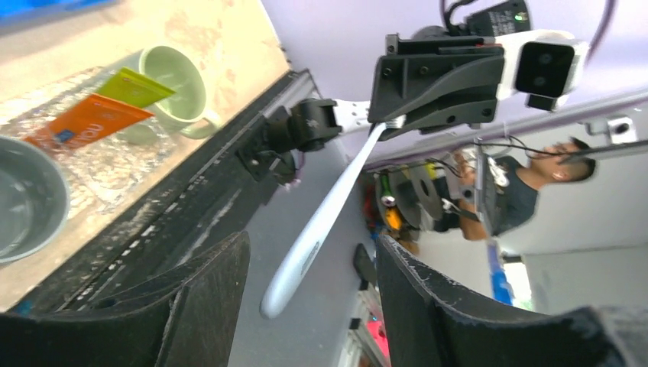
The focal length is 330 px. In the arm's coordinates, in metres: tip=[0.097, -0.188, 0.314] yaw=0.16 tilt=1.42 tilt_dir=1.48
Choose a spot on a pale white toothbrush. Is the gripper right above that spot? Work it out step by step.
Pale white toothbrush: pixel (298, 260)
Where the gripper would land: (312, 239)
Error right in the image ≈ -0.011 m
Error up in the image ≈ -0.011 m
Image right, in the arm's axes = (cos(yaw), sin(yaw)) = (cos(0.16), sin(0.16)) = (0.987, 0.159)
Image up, in the arm's axes = (-sin(yaw), cos(yaw)) = (-0.159, 0.987)
Move = error right * image right + error up * image up = -0.011 * (0.987, 0.159) + (-0.011) * (-0.159, 0.987) = (-0.009, -0.013) m
Goal = tip + move = (0.097, -0.188) + (-0.009, -0.013) = (0.088, -0.201) m
Length of the move = sqrt((-0.009)^2 + (-0.013)^2) = 0.016 m
Lined up (within 0.02 m)? 0.016 < 0.02, so yes
